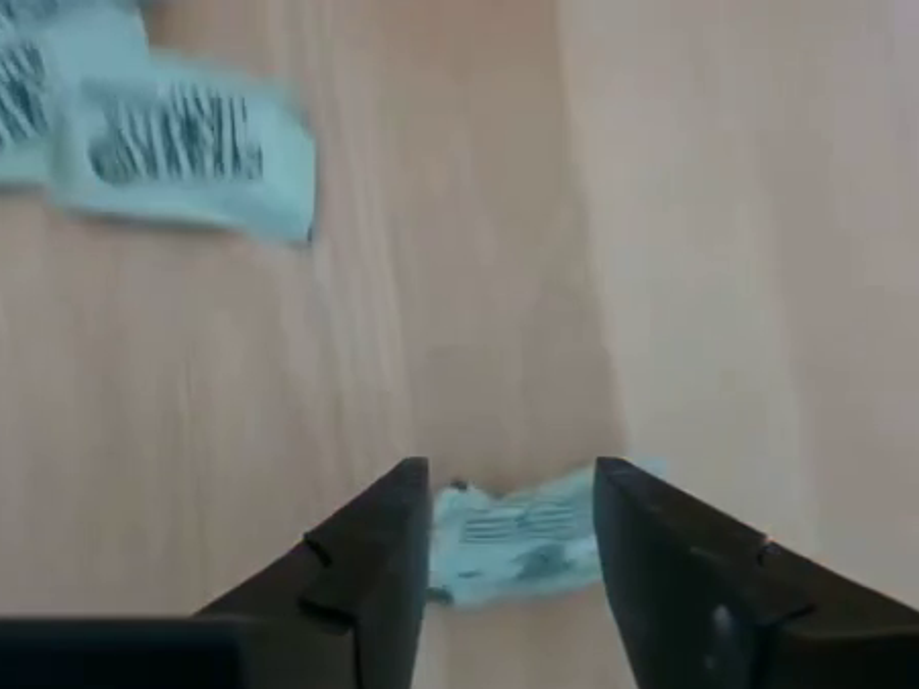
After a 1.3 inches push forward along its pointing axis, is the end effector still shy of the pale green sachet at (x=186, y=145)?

yes

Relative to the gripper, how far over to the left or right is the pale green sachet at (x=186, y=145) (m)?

left 0.065 meters

